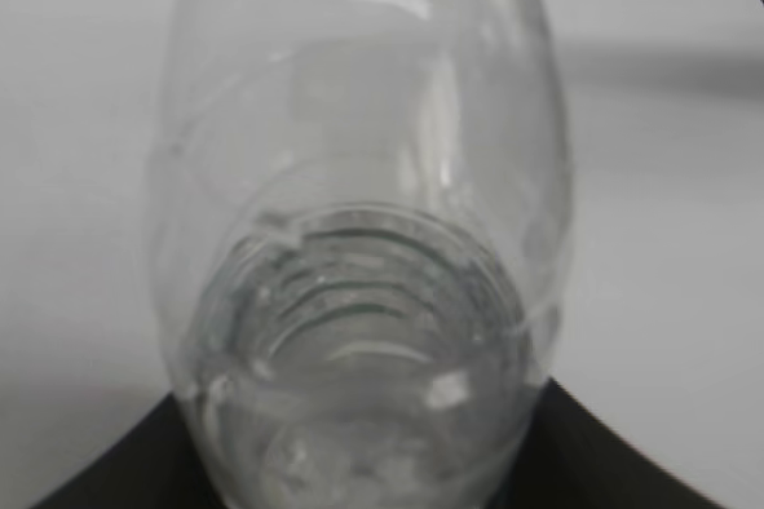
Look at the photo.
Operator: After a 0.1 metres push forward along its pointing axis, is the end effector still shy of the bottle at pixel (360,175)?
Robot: yes
